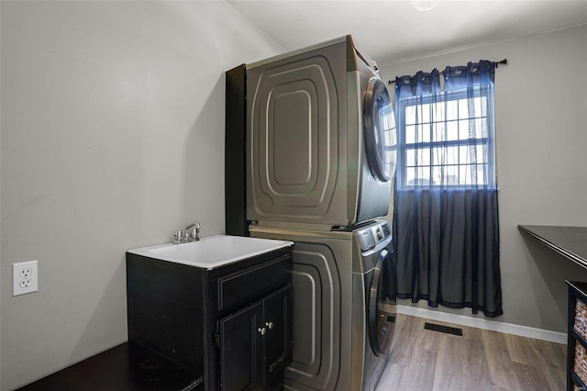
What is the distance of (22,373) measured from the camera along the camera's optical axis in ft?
3.58

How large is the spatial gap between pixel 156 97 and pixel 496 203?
301cm

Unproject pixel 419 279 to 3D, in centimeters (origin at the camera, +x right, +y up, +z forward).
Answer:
(134, -89, 297)

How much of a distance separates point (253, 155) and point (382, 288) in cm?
127

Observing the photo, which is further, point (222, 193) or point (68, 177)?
point (222, 193)

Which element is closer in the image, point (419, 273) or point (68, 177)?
point (68, 177)

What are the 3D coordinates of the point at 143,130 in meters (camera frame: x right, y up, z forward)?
(-0.83, 0.36, 1.54)

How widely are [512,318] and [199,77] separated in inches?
136

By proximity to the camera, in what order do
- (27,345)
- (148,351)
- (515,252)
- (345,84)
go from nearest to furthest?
(27,345) → (148,351) → (345,84) → (515,252)

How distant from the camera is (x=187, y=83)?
5.93 feet

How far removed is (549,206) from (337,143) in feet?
7.50

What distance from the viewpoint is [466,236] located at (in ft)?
9.06

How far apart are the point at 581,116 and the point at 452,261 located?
65.8 inches

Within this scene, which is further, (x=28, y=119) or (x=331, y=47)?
(x=331, y=47)

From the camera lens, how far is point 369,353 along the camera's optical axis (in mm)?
1611

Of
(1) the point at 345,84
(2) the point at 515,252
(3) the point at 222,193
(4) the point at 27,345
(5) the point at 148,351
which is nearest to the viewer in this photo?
(4) the point at 27,345

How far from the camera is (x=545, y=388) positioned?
186cm

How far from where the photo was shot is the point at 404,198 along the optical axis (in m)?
3.04

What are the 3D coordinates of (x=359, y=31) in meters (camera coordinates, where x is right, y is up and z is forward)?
(0.61, 1.51, 2.58)

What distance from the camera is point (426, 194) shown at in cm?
293

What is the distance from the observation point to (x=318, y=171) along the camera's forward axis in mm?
1725

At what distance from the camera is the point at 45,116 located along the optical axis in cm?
117

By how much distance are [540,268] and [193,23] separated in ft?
11.6
